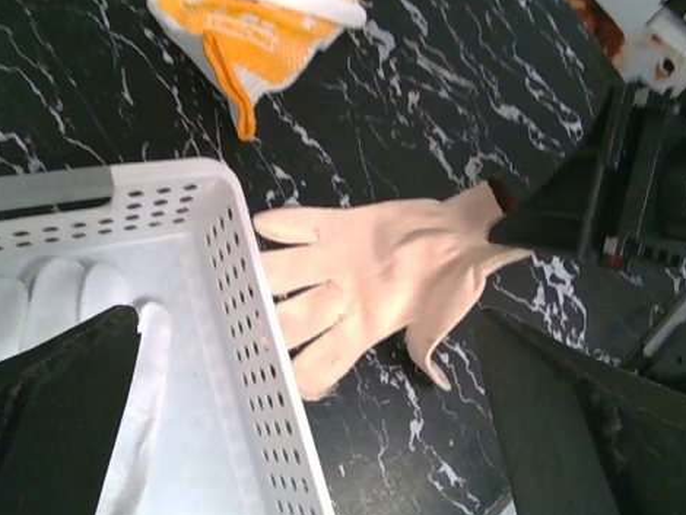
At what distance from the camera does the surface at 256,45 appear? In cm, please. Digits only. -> 42
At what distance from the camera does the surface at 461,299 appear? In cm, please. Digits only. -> 41
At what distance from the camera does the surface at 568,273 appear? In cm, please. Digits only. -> 51
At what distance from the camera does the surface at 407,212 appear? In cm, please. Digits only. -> 45
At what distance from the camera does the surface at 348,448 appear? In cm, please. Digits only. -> 38
